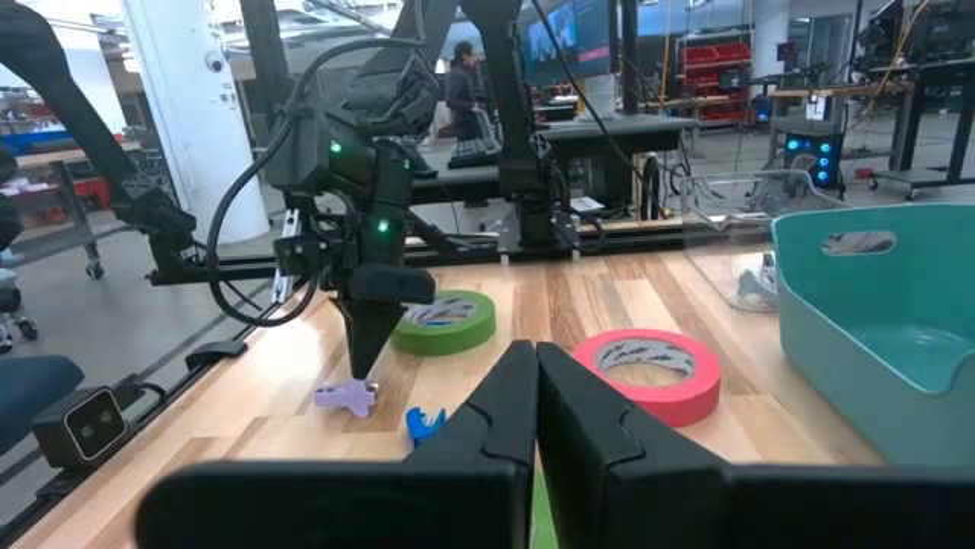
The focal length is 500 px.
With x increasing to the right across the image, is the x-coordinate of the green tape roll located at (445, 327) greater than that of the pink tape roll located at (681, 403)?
no

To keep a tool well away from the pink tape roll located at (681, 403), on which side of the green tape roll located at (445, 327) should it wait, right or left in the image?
left

